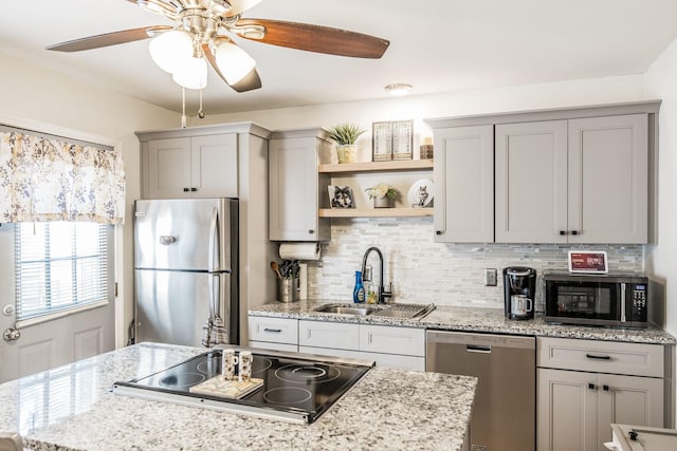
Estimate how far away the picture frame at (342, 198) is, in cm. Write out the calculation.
Opposite edges: (328, 197), (353, 197)
Physical span ≈ 19.0 cm
Span in pixels = 353 − 328 = 25 px
Focal length ≈ 470 px
Distance from the camera = focal length × physical span / span in pixels = 470 × 19.0 / 25 = 357.2 cm
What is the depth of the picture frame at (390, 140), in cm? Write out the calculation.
Opposite edges: (371, 140), (413, 140)
Physical span ≈ 30.2 cm
Span in pixels = 413 − 371 = 42 px
Distance from the camera = focal length × physical span / span in pixels = 470 × 30.2 / 42 = 338.0 cm
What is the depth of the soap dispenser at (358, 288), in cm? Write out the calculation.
Opposite edges: (358, 270), (358, 303)
Physical span ≈ 24.8 cm
Span in pixels = 303 − 270 = 33 px
Distance from the camera = focal length × physical span / span in pixels = 470 × 24.8 / 33 = 353.2 cm
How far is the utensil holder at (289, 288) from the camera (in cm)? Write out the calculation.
Opposite edges: (288, 277), (288, 303)
Physical span ≈ 19.3 cm
Span in pixels = 303 − 277 = 26 px
Distance from the camera = focal length × physical span / span in pixels = 470 × 19.3 / 26 = 348.9 cm
